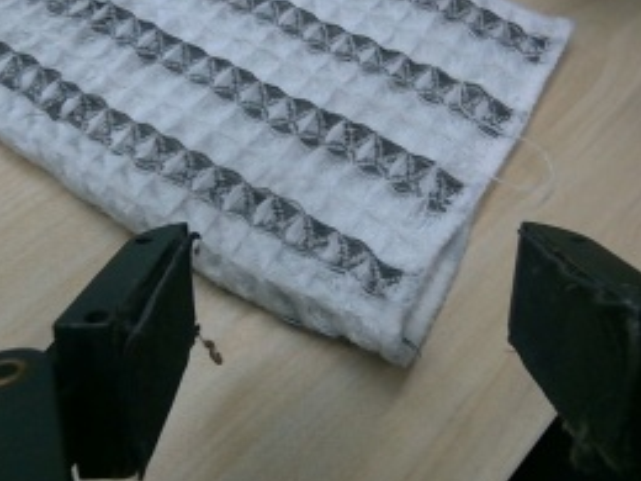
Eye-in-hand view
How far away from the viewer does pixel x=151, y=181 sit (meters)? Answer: About 0.148 meters.
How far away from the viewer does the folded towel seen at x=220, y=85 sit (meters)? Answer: About 0.167 meters.
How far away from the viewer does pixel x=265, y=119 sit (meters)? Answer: About 0.162 meters.
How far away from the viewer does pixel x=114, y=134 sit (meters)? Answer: About 0.157 meters.
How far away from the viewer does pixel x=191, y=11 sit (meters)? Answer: About 0.183 meters.
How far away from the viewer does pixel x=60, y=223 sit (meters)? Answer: About 0.146 meters.
